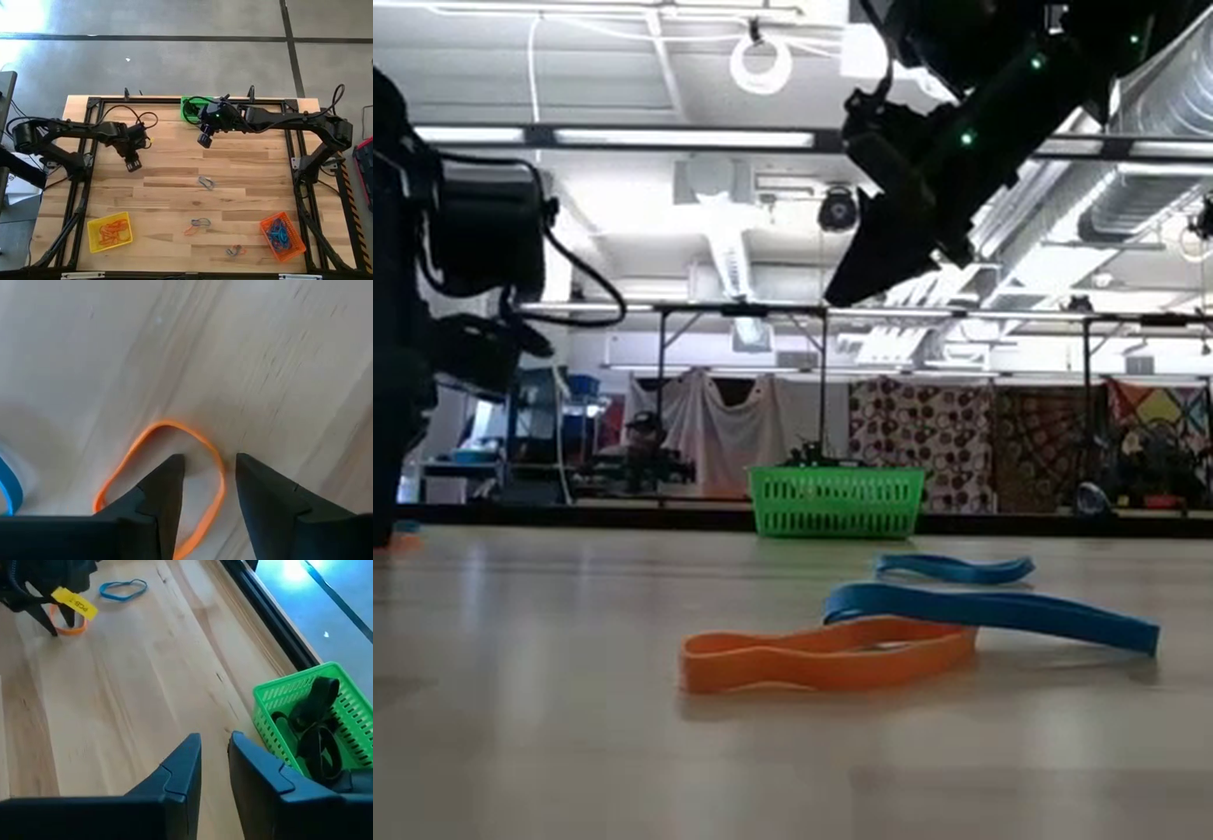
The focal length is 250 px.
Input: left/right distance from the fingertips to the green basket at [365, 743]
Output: 174 mm to the right
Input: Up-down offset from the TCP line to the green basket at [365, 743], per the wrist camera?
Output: 83 mm down
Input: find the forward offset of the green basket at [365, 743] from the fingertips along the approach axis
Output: 142 mm
